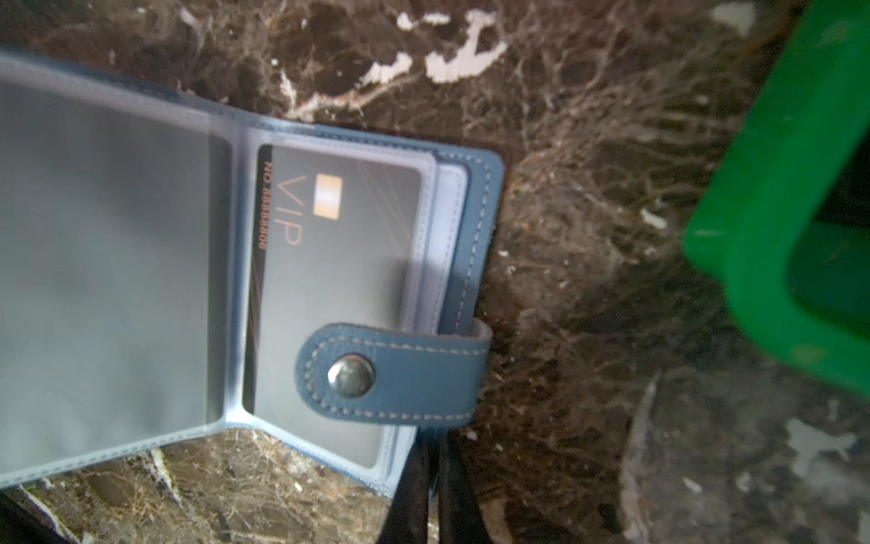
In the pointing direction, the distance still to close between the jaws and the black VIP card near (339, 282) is 2 centimeters.
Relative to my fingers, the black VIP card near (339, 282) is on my left.
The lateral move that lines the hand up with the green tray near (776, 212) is 4 centimeters to the right.
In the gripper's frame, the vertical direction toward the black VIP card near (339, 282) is up.
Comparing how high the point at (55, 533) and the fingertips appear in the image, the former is lower.
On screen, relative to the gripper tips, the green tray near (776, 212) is higher.
